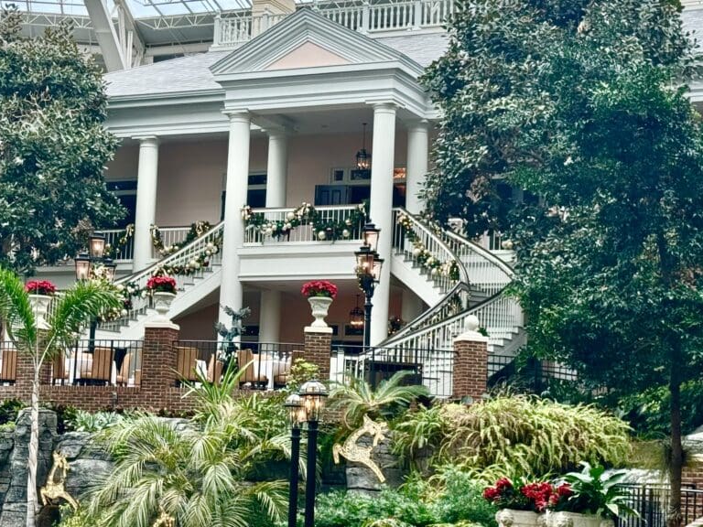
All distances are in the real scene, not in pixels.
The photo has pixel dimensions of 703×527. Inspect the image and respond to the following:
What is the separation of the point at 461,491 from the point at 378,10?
21808 millimetres

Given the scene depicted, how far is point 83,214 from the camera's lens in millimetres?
39292

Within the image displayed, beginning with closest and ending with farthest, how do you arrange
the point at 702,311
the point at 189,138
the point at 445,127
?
1. the point at 702,311
2. the point at 445,127
3. the point at 189,138

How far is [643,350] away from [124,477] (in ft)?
26.0

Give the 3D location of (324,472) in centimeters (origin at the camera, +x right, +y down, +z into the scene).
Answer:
(-43, 329, 2789)

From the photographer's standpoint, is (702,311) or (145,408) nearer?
(702,311)

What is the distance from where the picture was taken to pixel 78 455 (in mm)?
29054

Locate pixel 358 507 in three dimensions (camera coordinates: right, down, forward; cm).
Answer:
(10, 355, 2576)

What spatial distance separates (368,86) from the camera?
122ft

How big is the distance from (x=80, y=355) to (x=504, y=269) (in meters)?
8.56

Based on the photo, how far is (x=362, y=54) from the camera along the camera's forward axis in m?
37.4

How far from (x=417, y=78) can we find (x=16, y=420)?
1223cm

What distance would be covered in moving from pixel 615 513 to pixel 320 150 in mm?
21610

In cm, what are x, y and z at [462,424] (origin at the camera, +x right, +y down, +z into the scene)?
(170, 247, 2718)

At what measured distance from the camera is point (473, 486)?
25354 mm

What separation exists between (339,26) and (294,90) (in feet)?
5.50

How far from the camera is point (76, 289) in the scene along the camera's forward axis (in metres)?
28.6

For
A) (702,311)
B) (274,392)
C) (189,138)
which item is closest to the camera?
(702,311)

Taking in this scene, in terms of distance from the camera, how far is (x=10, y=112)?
3892 cm

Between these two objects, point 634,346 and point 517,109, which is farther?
point 517,109

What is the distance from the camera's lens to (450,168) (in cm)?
3420

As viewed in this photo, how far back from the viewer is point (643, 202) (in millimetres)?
25718
